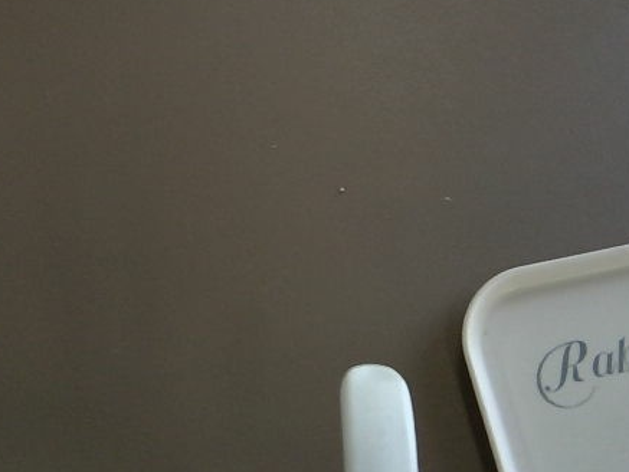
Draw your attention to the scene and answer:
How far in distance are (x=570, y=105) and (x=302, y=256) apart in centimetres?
15.8

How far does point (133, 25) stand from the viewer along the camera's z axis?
374 mm

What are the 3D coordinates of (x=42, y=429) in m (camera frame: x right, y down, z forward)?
(-0.122, 0.087, 0.301)

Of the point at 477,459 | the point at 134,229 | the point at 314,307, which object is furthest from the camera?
the point at 134,229

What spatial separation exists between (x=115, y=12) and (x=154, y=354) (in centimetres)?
19.9

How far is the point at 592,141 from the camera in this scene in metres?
0.33

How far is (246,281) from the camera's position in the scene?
31.8 centimetres

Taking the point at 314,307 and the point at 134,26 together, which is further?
the point at 134,26

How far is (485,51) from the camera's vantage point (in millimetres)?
353

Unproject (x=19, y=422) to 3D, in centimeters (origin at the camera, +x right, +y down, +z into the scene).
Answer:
(-13.3, 8.4, 30.3)

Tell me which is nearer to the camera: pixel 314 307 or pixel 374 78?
pixel 314 307

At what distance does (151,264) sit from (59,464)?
97mm

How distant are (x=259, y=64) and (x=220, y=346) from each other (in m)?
0.15

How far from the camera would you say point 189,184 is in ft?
1.11

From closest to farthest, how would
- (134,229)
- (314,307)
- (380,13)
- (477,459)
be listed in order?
(477,459) < (314,307) < (134,229) < (380,13)

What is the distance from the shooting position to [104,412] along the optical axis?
30.1 centimetres

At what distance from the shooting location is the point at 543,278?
298 millimetres

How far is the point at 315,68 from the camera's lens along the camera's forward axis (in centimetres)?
35.7

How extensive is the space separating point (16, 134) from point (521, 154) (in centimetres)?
26.3

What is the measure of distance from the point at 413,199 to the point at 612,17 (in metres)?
0.15

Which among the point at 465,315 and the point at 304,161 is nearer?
the point at 465,315

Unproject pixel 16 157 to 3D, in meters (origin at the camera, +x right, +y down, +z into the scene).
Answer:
(-0.155, -0.041, 0.350)

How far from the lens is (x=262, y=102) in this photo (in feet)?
1.15
